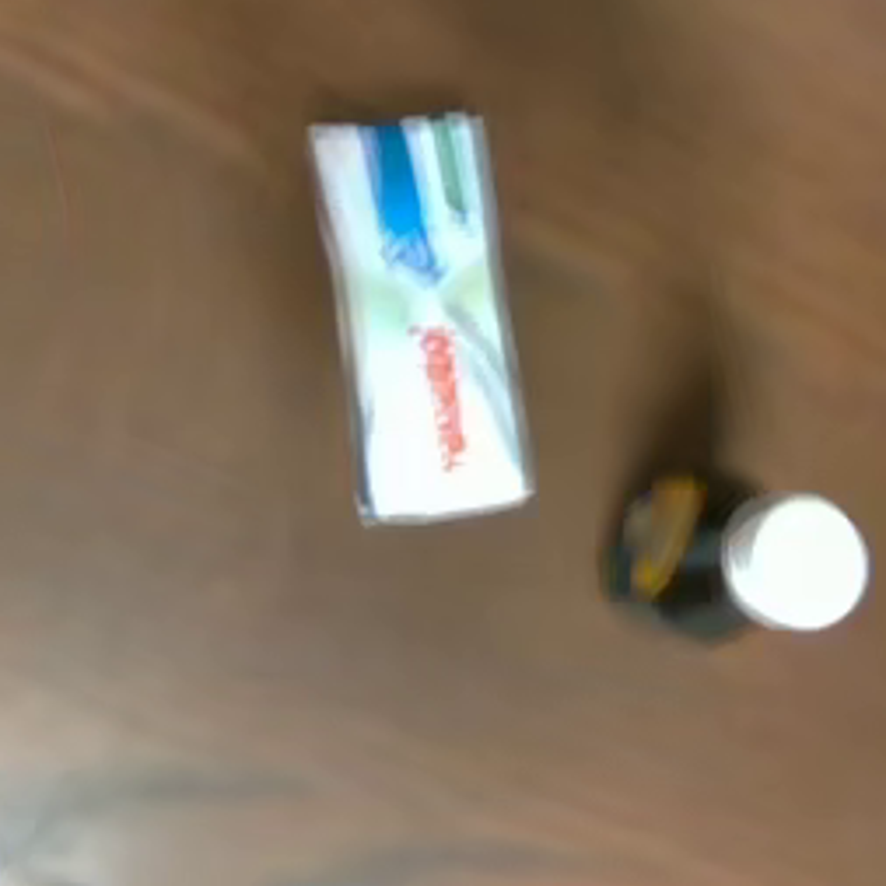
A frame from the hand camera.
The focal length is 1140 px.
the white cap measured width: 35 mm
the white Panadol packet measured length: 124 mm
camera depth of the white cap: 288 mm
